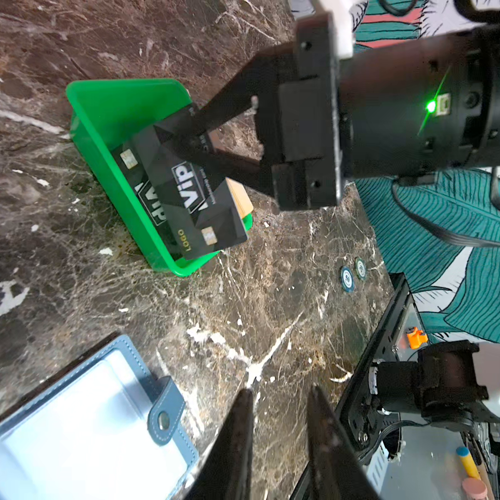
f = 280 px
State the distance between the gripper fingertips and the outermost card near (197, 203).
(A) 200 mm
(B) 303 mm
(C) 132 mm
(C)
